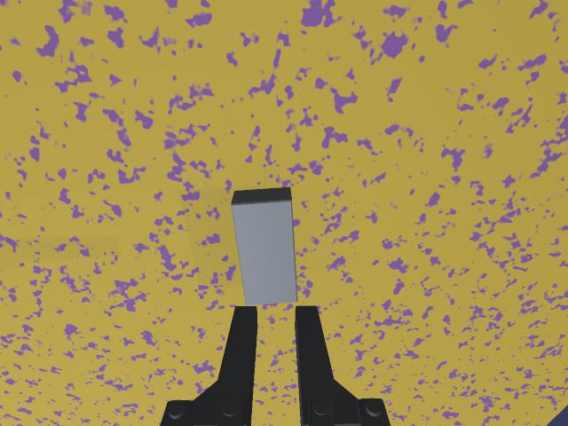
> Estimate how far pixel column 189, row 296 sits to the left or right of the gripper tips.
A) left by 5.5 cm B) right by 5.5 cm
A
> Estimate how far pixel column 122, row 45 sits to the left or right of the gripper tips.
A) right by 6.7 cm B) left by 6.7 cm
B
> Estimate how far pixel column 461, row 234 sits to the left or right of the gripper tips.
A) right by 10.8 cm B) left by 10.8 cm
A
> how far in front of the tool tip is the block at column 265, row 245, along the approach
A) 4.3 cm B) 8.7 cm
A
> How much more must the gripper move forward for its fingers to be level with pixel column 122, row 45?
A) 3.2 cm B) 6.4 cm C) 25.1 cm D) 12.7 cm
B
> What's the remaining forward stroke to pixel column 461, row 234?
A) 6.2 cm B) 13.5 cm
A
